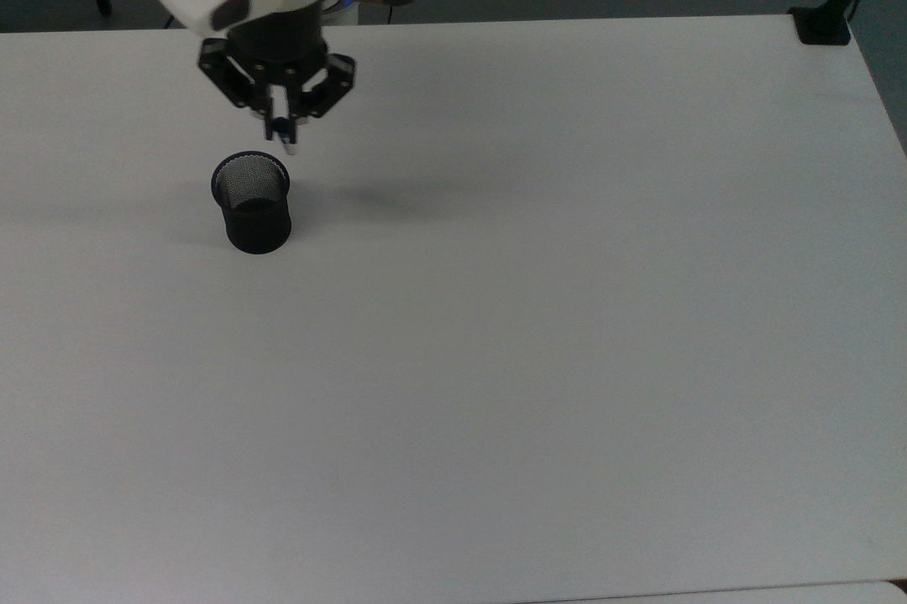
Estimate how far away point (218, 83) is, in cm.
64.0
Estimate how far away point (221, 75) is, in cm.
63.1
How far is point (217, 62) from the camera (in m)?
0.625
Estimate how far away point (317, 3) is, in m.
0.552
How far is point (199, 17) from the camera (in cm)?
49.0
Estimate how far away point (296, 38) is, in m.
0.561
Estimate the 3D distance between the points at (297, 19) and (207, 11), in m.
0.080
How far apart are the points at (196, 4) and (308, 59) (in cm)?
13.4
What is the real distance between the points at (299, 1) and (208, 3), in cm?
6.8
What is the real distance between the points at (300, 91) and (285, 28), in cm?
8.8
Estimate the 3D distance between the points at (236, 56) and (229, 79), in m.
0.030
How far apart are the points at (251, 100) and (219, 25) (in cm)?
15.6
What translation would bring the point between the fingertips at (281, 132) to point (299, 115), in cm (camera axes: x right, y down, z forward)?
2.1, -0.6, -4.3
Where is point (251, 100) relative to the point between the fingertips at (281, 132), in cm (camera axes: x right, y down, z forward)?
-2.1, -1.8, -4.7
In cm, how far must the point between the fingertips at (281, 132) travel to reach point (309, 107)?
5.5
